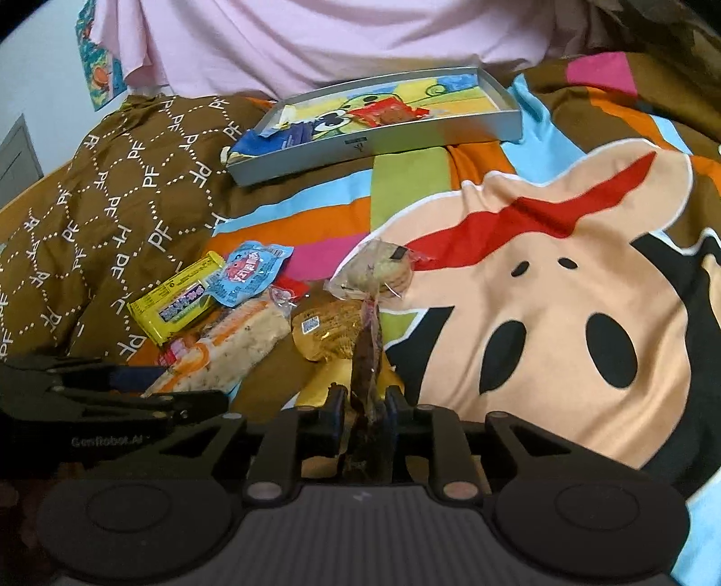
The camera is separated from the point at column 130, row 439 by 11 cm.
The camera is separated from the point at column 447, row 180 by 29 cm.
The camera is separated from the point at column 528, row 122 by 31 cm.
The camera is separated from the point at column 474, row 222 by 27 cm.
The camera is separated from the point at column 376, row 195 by 31 cm.
